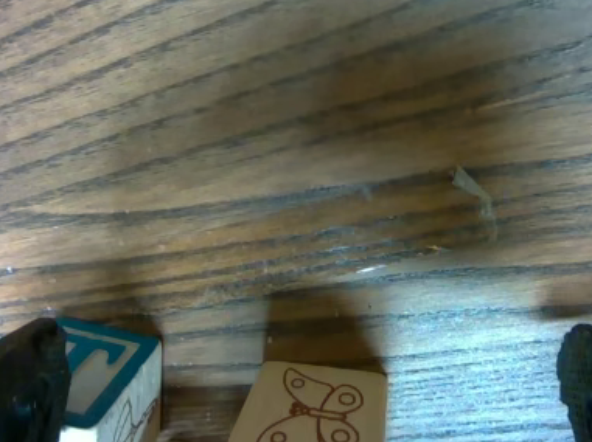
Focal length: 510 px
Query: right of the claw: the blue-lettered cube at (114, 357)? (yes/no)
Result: No.
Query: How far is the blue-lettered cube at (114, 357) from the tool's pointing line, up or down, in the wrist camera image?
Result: Down by 15 millimetres.
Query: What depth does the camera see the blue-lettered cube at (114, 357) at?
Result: 112 millimetres.
